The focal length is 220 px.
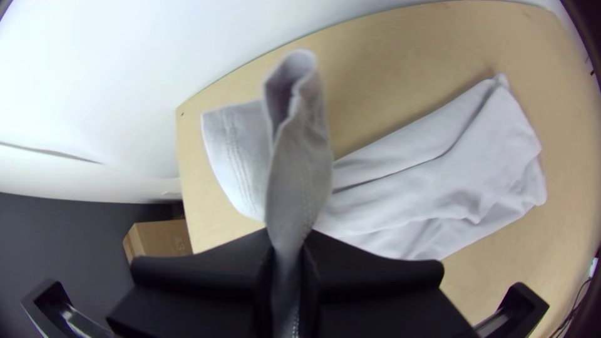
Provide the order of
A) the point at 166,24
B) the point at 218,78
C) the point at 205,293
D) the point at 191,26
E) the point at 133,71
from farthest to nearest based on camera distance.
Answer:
the point at 218,78
the point at 133,71
the point at 191,26
the point at 166,24
the point at 205,293

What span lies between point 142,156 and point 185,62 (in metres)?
0.42

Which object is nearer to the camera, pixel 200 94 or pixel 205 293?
pixel 205 293

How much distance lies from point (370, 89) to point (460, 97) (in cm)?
13.7

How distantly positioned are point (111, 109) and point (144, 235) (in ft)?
2.52

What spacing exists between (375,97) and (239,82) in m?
0.23

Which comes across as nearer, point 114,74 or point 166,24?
point 166,24

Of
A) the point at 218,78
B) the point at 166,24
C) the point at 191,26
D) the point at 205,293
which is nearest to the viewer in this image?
the point at 205,293

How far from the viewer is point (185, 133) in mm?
398

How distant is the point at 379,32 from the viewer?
0.27 m

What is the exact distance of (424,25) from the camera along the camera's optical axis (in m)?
0.24

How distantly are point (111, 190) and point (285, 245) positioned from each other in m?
1.08

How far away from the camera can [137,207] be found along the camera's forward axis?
3.677 ft

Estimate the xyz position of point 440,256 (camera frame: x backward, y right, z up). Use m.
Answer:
(-0.211, 0.197, -0.109)

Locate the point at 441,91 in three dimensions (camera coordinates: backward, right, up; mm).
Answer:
(-231, 216, 113)

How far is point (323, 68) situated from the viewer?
30.1cm

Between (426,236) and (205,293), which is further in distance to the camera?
(426,236)

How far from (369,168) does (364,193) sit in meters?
0.03

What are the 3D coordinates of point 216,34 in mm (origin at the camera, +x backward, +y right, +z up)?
(-280, -112, 217)

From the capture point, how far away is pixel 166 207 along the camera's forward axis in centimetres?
135.2

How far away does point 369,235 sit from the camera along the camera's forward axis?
0.25 meters

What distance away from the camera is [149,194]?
101.7 centimetres

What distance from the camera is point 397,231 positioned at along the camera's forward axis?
0.785 feet
